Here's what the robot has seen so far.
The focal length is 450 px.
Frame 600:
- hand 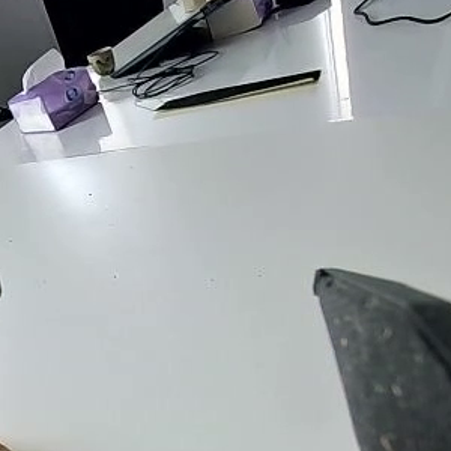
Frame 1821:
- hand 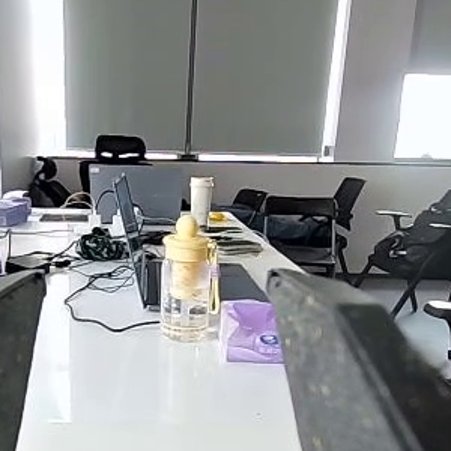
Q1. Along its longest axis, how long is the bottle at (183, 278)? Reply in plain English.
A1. Looks like 19.1 centimetres.

